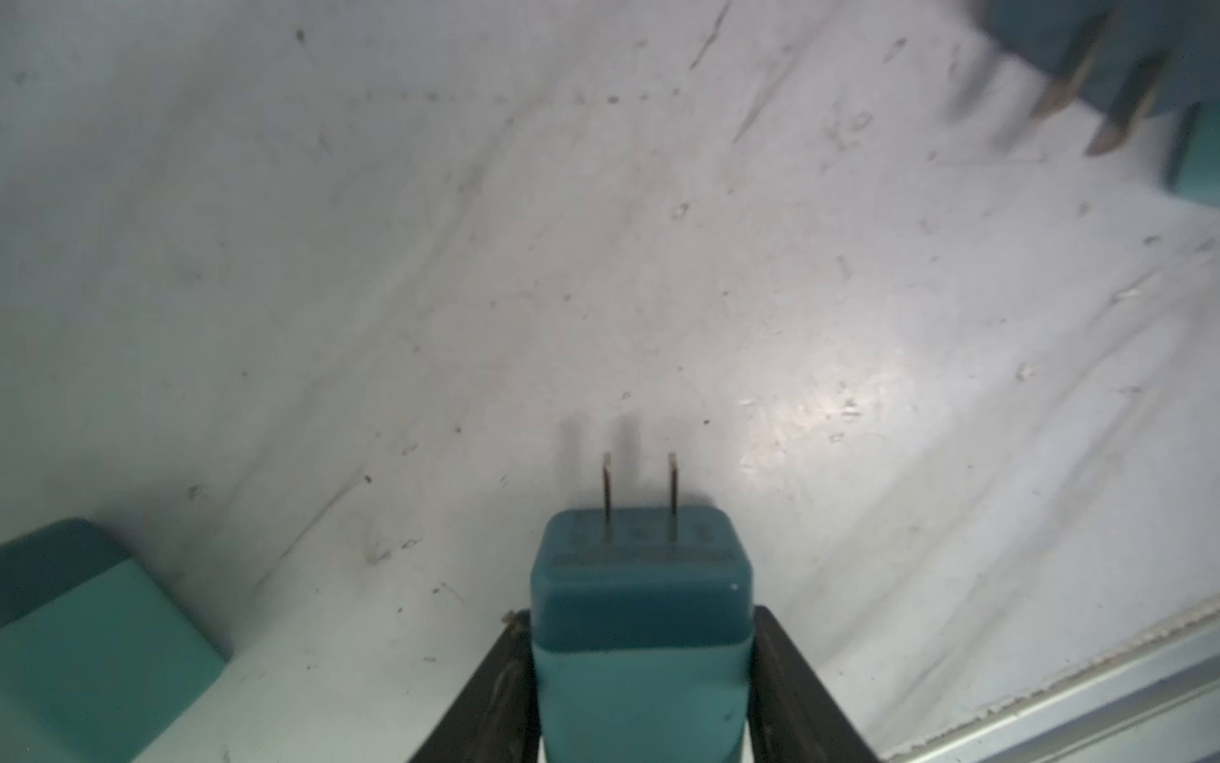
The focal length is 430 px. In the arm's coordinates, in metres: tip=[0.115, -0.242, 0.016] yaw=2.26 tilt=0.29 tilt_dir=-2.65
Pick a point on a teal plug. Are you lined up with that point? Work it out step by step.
Teal plug: pixel (640, 595)
Spot straight below the gripper: (630, 624)
Error right in the picture ≈ 0.000 m
Error up in the picture ≈ 0.021 m
Picture right, in the arm's axes = (cos(yaw), sin(yaw)) = (cos(2.26), sin(2.26)) = (-0.636, 0.772)
Picture up, in the arm's axes = (-sin(yaw), cos(yaw)) = (-0.772, -0.636)
Move = error right × picture right + error up × picture up = 0.000 × (-0.636, 0.772) + 0.021 × (-0.772, -0.636) = (-0.016, -0.013) m
Target = tip + move = (0.115, -0.242) + (-0.016, -0.013) = (0.099, -0.255) m
Length of the move = √((-0.016)² + (-0.013)²) = 0.021 m
Lined up (within 0.02 m)? 0.021 ≥ 0.02, so no
